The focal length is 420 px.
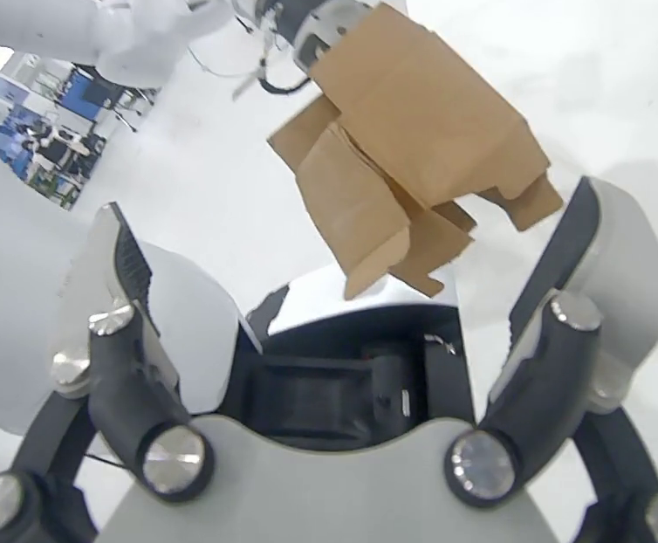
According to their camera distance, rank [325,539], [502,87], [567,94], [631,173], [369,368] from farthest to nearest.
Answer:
1. [369,368]
2. [502,87]
3. [567,94]
4. [631,173]
5. [325,539]

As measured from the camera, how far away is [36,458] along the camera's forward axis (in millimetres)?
80

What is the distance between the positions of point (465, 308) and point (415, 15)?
0.44 metres

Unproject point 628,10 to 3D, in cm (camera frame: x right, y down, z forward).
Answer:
(27.3, -22.9, 33.4)

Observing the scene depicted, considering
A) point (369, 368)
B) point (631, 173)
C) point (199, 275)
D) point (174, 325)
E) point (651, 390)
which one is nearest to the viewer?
point (651, 390)

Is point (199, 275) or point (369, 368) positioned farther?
point (369, 368)

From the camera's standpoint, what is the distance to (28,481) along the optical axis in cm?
7.4

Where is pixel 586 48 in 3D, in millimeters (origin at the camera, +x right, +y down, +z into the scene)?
(242, -203, 356)

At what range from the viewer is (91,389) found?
0.266 ft

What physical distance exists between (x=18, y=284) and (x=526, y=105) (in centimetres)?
49.5

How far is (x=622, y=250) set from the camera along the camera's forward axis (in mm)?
82

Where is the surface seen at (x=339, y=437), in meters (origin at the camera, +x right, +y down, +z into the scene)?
(0.023, 0.294, 0.827)

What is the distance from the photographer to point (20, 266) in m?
0.36

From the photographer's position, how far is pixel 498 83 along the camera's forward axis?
41.5cm

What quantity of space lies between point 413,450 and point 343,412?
81.8cm

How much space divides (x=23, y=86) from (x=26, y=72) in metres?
0.19

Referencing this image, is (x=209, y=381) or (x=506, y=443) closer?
(x=506, y=443)

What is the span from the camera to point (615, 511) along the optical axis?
0.08 metres

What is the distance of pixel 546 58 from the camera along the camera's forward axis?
0.38 meters

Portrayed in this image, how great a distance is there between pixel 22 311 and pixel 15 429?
0.13 meters

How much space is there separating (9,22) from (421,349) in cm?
80.7

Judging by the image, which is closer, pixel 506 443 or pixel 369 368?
pixel 506 443

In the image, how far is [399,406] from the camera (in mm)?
843
